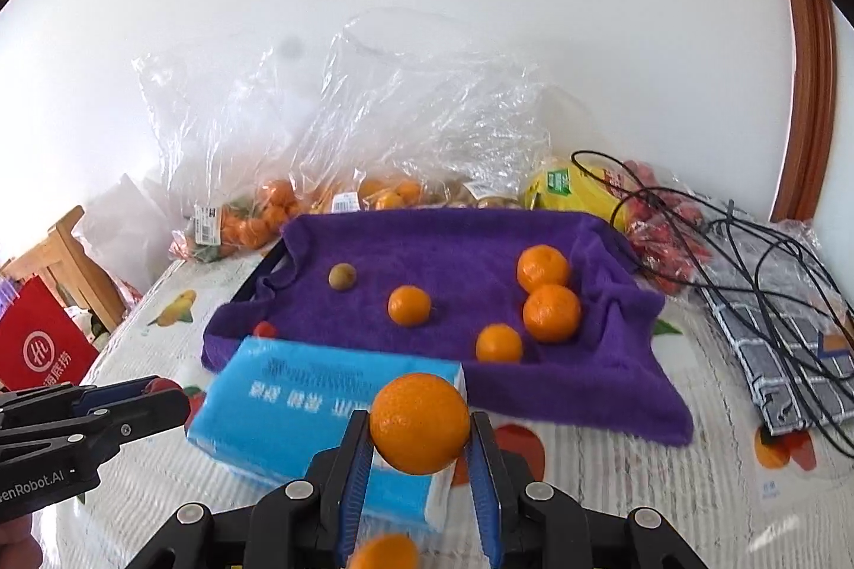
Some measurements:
**If the two vertical halves of the frame changed places, would the part of the purple towel at x=604, y=379 be found to the left of the centre line?
A. yes
B. no**
A

**Of the two ends of the x-interval covering the blue tissue pack and the orange at x=420, y=422, which, left or right, is set by the orange at x=420, y=422?
A. left
B. right**
B

**A guess about which side of the blue tissue pack the orange at x=420, y=422 is on turned out incorrect. Which side was guessed, left or right?
A. left
B. right**
A

